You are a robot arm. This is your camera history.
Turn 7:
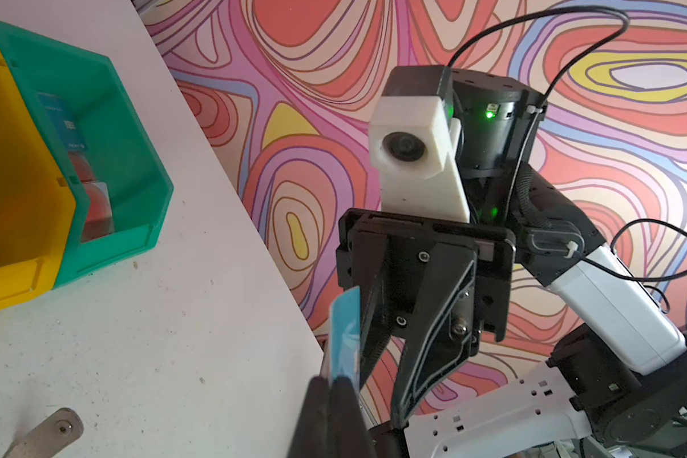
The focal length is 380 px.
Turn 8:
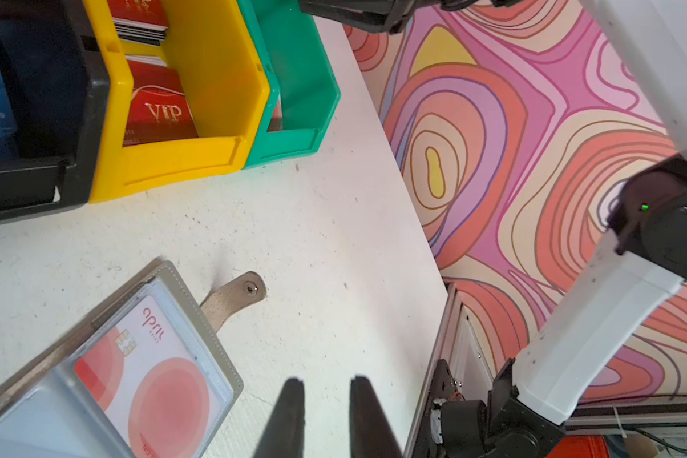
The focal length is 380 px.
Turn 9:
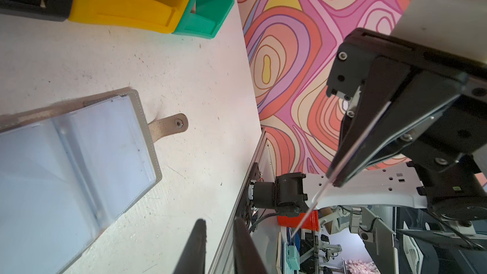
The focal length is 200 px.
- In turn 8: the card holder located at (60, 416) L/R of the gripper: left
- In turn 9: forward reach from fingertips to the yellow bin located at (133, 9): 138 mm
